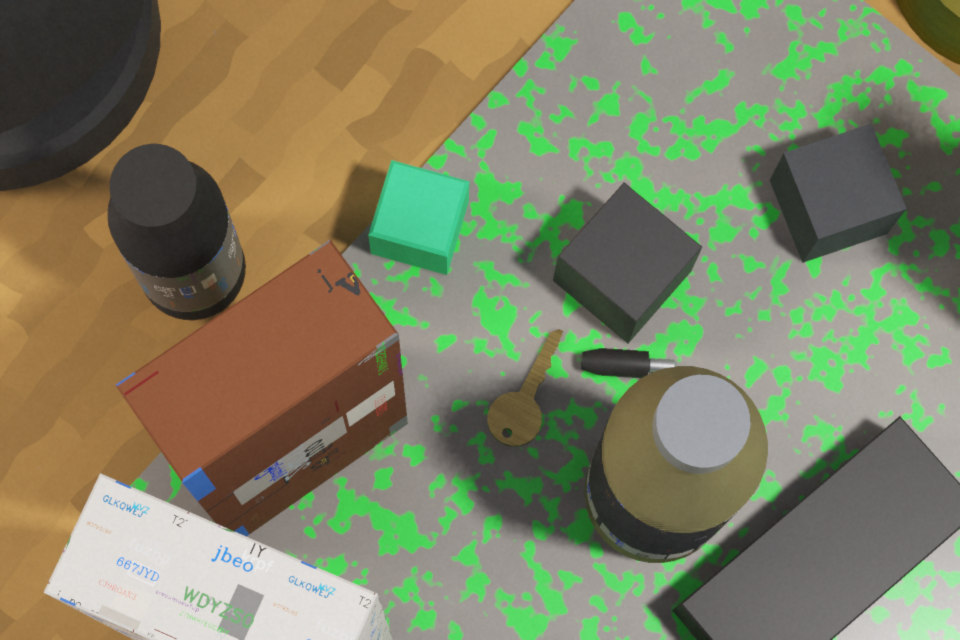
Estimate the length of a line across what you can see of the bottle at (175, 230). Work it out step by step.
Physical size ≈ 4.1 cm
Opposite edges: (123, 257), (226, 205)
Size in pixels = √((226 − 123)² + (257 − 205)²) = 115 px
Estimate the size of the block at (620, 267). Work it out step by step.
Physical size ≈ 5.0 cm
Opposite edges: (586, 308), (665, 216)
Size in pixels = √((665 − 586)² + (308 − 216)²) = 121 px
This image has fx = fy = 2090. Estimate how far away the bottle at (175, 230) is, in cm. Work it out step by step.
Distance from the camera = focal length × physical size / size in pixels = 2090 × 4.1 / 115 = 74.5 cm
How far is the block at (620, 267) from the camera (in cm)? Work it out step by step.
Distance from the camera = focal length × physical size / size in pixels = 2090 × 5.0 / 121 = 86.4 cm
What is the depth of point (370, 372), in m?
0.688
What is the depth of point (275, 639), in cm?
62.4
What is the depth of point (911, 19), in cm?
86.0
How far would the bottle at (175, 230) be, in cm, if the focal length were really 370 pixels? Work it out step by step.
Distance from the camera = focal length × physical size / size in pixels = 370 × 4.1 / 115 = 13.2 cm
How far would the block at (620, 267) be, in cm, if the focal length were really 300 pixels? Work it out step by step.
Distance from the camera = focal length × physical size / size in pixels = 300 × 5.0 / 121 = 12.4 cm
